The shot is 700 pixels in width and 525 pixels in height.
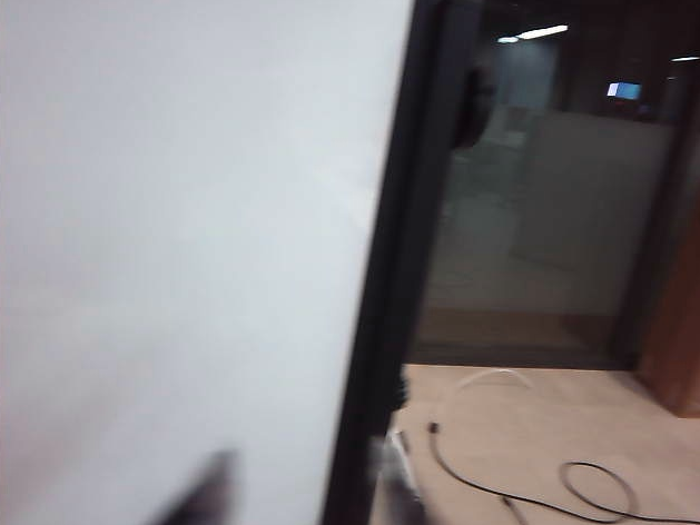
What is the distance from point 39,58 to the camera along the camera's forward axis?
0.867 ft

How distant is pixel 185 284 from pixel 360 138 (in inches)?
5.52

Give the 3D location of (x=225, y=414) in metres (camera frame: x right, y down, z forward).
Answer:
(-0.086, 0.104, 0.350)

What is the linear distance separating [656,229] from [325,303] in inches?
98.91

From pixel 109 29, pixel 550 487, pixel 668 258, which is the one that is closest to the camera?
pixel 109 29

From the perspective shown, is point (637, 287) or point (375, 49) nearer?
point (375, 49)

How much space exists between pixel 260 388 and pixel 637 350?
108.65 inches

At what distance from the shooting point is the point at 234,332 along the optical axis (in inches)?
13.05

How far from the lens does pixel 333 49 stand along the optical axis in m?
0.286

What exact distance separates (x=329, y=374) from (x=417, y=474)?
4.954ft

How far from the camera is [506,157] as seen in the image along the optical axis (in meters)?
2.110

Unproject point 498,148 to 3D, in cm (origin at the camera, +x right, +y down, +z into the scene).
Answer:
(61.1, -47.1, 208.6)

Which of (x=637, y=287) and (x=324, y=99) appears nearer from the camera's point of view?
(x=324, y=99)

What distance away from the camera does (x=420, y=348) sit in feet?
7.534

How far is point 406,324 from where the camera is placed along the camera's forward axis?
33.1cm

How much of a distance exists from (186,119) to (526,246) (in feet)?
7.146

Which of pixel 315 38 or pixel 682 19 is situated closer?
pixel 315 38

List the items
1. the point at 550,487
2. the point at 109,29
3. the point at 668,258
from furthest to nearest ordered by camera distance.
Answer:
the point at 668,258
the point at 550,487
the point at 109,29

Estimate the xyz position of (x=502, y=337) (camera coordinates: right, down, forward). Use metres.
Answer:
(0.726, 0.358, 2.407)

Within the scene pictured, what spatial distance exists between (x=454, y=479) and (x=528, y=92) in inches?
59.31

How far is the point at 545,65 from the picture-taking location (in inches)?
80.08

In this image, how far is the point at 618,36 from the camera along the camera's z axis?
80.72 inches

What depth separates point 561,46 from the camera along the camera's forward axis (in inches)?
79.65
